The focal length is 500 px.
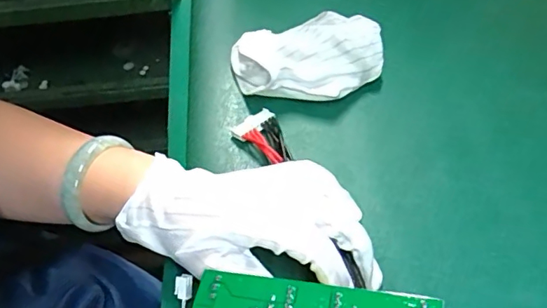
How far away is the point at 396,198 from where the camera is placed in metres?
0.371

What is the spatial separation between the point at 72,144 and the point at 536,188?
33.8 cm

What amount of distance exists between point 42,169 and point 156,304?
0.158m

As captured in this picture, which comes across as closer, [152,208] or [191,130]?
[152,208]

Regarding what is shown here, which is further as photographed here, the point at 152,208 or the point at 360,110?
the point at 360,110

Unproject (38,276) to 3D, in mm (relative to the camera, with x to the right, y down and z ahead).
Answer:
(-204, 106, 422)

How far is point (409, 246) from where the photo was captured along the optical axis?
0.347 meters

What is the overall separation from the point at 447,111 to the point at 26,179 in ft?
1.079

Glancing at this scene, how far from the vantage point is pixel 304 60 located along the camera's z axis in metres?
0.424

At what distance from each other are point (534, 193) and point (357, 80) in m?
0.159

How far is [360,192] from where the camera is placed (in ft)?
1.230

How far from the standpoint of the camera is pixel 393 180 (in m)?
0.382

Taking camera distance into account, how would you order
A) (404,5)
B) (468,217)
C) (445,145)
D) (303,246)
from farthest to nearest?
(404,5)
(445,145)
(468,217)
(303,246)

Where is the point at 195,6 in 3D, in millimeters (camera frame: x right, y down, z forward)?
(-78, -147, 501)

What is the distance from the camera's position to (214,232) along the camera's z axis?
0.294m

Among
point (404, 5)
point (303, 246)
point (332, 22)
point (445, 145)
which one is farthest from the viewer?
point (404, 5)

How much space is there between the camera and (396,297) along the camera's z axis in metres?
0.258

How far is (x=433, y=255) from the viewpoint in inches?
13.46

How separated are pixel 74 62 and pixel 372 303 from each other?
0.534m

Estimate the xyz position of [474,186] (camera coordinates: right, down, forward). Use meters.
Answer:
(0.147, 0.024, 0.377)

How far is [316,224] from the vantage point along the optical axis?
0.308 m

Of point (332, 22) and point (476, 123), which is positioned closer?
point (476, 123)

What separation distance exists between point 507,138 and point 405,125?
0.077 metres
